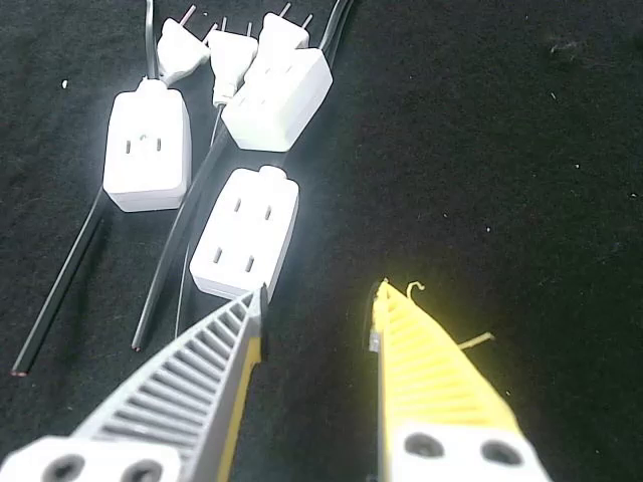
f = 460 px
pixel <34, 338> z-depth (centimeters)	16
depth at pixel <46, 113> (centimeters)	21
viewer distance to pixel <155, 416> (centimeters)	8
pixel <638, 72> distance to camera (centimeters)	25
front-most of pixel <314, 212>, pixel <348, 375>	pixel <348, 375>
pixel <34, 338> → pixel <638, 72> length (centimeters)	31
